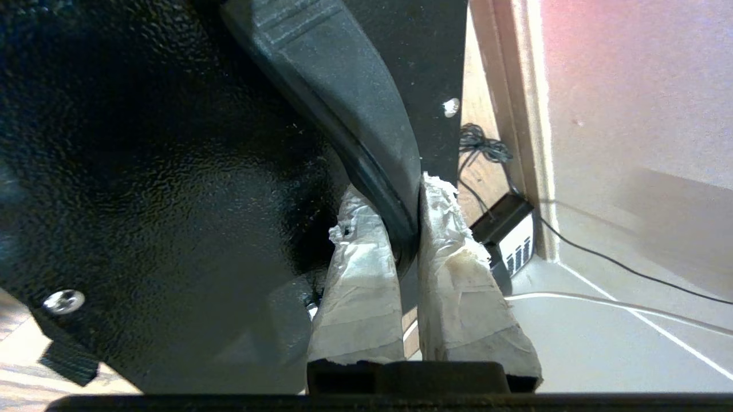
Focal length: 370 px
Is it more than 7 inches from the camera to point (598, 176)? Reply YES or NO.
YES
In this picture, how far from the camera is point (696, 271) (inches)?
18.0 inches from the camera.
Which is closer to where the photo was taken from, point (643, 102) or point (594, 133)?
Pretty sure it's point (643, 102).
